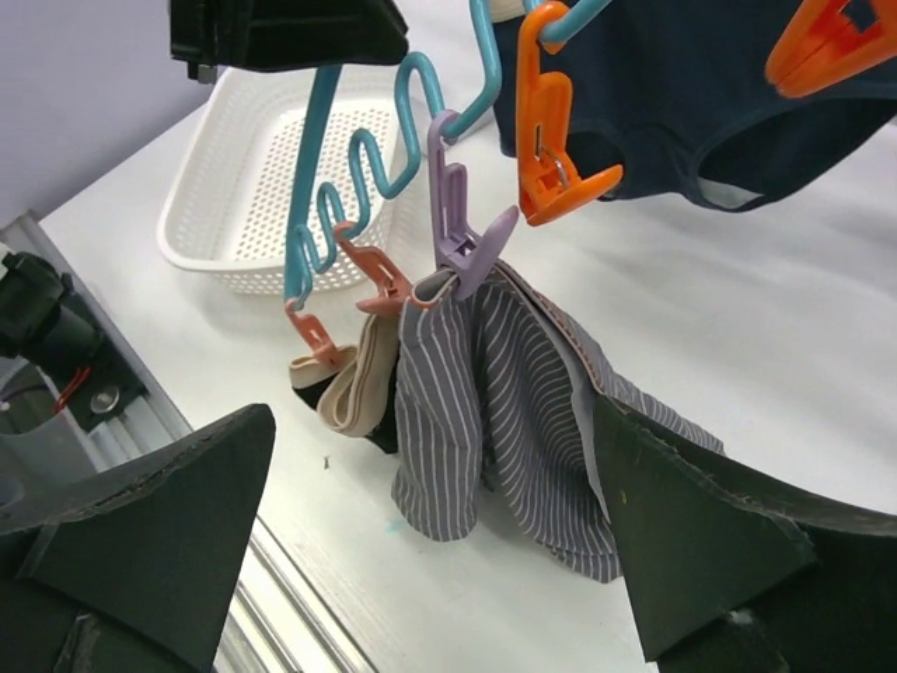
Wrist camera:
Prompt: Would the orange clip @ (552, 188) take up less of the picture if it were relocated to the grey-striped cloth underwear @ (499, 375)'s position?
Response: yes

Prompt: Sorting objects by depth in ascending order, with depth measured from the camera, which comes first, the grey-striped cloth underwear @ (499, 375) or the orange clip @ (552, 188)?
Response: the orange clip

